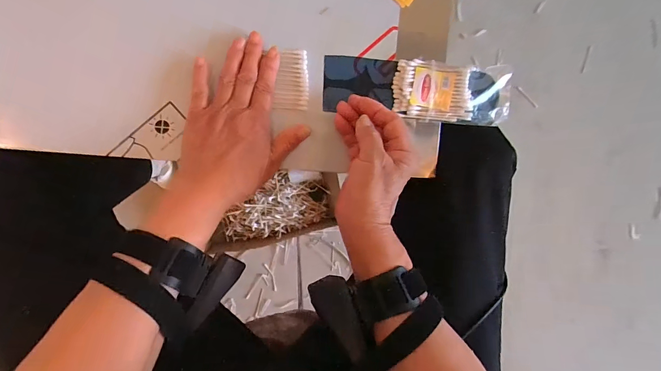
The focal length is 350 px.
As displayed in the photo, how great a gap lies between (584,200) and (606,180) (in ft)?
0.256

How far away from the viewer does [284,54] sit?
0.364 metres

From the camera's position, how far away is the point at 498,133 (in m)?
0.406

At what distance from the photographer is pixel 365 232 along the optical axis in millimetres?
304

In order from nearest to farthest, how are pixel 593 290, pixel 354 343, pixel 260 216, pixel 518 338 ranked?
pixel 354 343 → pixel 260 216 → pixel 593 290 → pixel 518 338

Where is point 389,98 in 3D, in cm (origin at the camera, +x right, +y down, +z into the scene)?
(6.5, -9.6, 38.5)

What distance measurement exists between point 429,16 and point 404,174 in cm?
18.9

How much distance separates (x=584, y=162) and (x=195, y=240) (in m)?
1.134

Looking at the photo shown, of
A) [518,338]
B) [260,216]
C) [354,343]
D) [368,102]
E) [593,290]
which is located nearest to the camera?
[354,343]

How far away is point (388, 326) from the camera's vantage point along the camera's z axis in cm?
28.2

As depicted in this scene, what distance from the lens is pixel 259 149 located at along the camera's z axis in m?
0.333

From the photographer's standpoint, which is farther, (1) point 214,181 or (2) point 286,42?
(2) point 286,42

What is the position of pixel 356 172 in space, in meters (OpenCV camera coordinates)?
(0.023, -0.011, 0.313)

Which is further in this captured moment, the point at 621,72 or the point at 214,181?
the point at 621,72

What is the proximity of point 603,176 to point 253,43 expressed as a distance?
1.086 m

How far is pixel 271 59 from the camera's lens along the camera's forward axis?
352 mm

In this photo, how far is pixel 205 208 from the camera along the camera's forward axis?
0.298 metres

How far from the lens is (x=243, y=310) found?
82.3 centimetres

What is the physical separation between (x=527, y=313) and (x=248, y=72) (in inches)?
41.47

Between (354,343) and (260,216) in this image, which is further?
(260,216)

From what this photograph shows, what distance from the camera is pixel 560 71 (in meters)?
0.960

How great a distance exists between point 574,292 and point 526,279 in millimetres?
121

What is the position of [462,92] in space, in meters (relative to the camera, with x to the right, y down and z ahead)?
(0.142, -0.100, 0.374)
